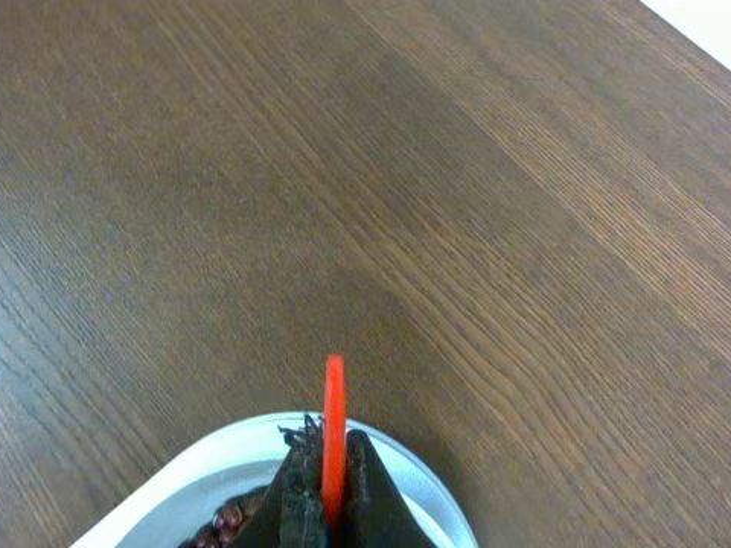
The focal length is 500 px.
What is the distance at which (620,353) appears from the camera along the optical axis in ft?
0.812

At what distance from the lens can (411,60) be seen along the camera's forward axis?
0.298 metres

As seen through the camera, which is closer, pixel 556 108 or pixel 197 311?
pixel 197 311

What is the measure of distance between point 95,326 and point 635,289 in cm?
27.3

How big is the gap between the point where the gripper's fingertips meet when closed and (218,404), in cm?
15.1

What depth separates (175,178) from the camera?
0.264 meters

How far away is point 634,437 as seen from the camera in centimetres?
23.5

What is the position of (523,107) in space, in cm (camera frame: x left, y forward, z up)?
(-9.1, 29.1, 9.7)

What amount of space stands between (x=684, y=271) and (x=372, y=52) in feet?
0.695

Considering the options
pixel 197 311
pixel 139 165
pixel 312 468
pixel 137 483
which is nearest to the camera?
pixel 312 468

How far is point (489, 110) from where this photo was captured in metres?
0.289

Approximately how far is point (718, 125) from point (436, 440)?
245mm

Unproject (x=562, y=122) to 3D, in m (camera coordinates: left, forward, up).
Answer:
(-0.113, 0.289, 0.087)

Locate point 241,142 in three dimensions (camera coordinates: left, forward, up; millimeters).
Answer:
(70, 273, 74)

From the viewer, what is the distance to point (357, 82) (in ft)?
0.952

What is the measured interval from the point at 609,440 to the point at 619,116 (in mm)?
182

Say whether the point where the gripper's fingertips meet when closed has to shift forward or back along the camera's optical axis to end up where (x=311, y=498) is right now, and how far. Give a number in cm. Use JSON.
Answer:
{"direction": "back", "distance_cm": 2.9}

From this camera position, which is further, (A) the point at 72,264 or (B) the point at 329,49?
(B) the point at 329,49

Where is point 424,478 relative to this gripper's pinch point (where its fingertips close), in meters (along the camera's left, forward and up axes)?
(-0.027, 0.095, -0.043)

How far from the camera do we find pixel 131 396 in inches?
8.95

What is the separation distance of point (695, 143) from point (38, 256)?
1.199 ft

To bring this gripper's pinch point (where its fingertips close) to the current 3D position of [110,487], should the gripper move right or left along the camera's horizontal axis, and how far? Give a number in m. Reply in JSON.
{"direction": "left", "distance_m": 0.109}

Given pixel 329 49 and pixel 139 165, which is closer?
pixel 139 165

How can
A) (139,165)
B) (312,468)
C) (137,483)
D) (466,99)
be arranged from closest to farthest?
(312,468)
(137,483)
(139,165)
(466,99)

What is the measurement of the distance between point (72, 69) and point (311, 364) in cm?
22.8

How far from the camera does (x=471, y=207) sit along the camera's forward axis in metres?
0.268

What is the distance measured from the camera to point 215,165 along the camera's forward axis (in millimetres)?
268
